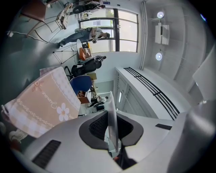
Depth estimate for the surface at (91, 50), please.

2.69 meters

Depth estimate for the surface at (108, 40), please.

2.77 meters

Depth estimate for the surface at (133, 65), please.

3.88 meters

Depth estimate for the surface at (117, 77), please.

4.35 meters

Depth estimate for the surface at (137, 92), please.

1.72 meters

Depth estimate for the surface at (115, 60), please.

3.48 meters

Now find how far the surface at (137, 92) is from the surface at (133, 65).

3.13 meters

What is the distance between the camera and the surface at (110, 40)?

2.79 meters

